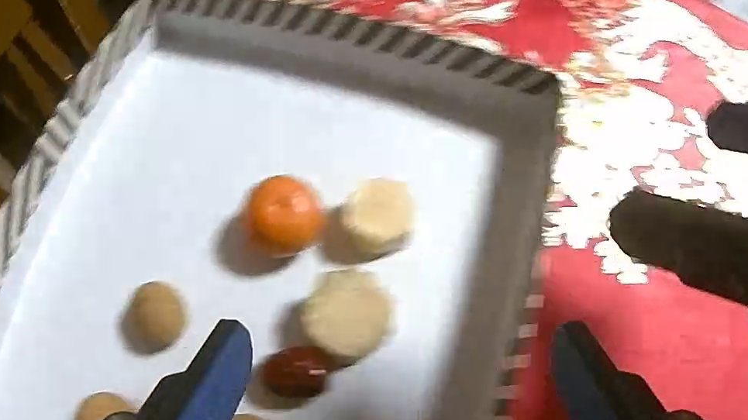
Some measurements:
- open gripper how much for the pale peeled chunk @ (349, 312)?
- 0.032 m
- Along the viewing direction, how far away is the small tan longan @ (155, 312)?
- 0.164 m
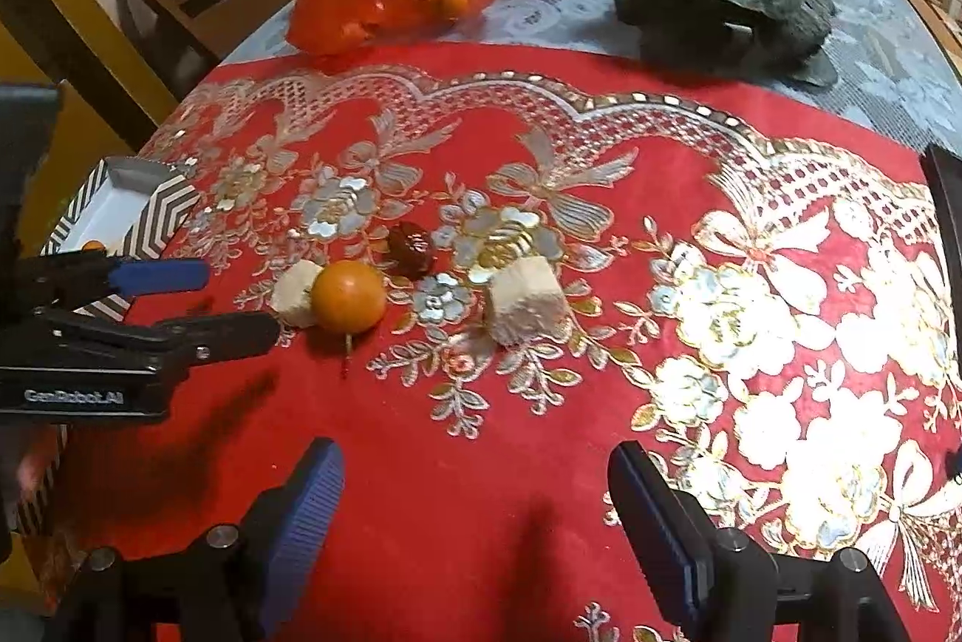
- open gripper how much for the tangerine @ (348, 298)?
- 0.033 m
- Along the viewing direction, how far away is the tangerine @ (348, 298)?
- 0.183 m
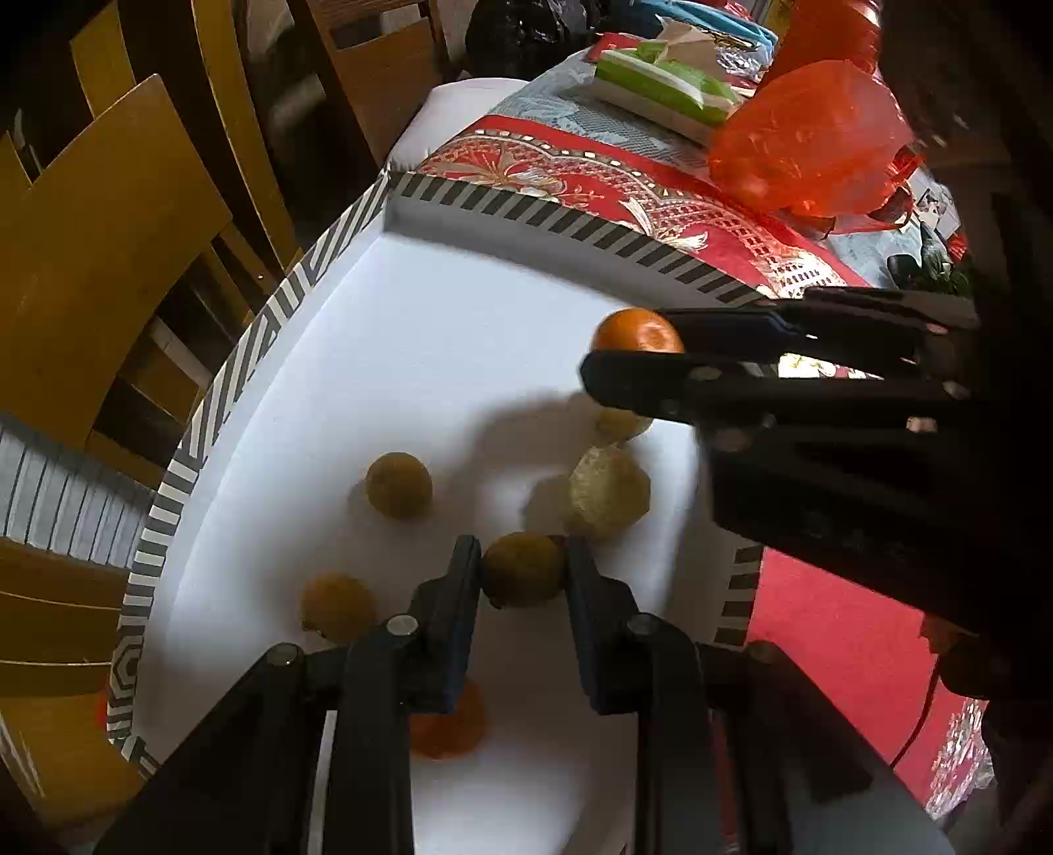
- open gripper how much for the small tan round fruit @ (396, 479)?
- 0.025 m
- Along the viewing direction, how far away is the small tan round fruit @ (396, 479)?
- 0.140 m
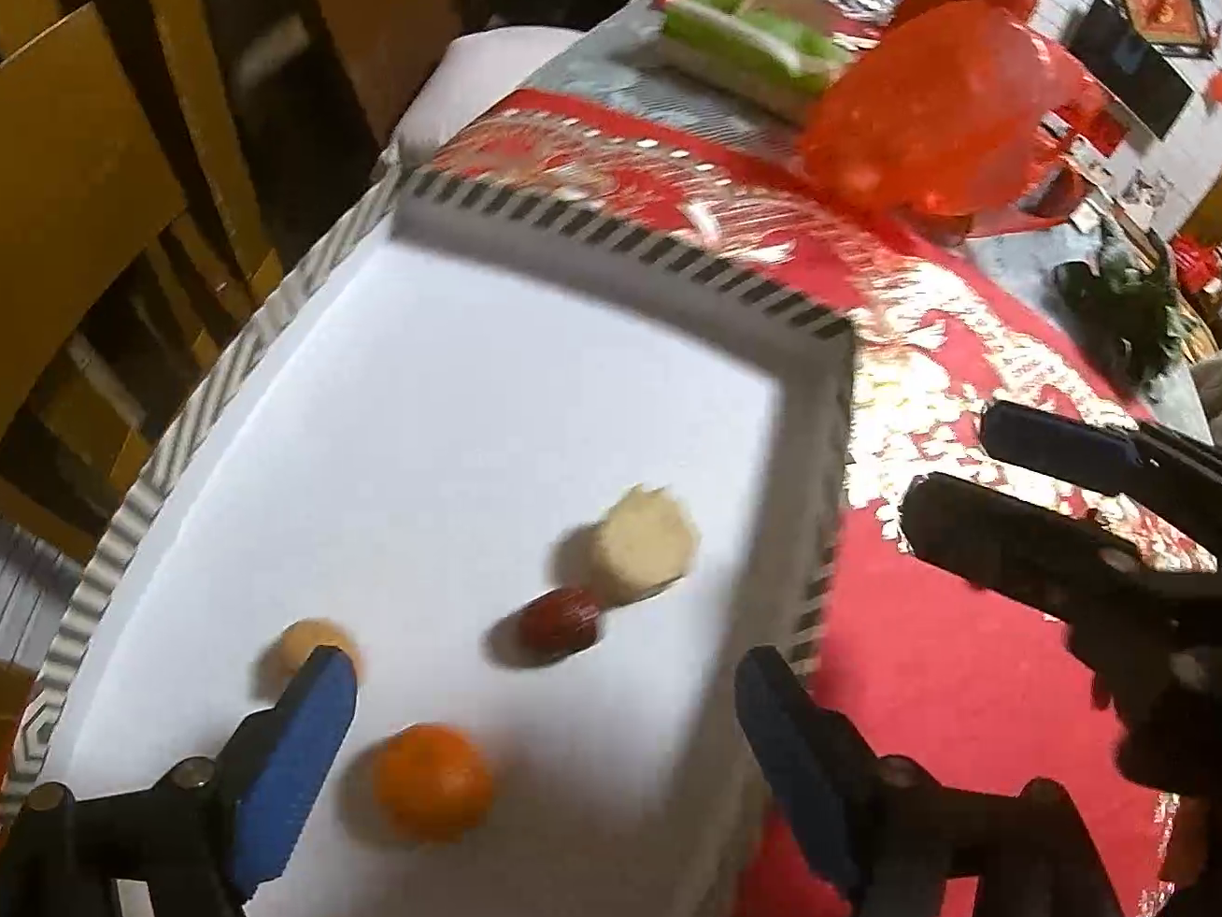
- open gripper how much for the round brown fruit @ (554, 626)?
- 0.027 m
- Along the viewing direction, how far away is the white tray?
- 0.233 m
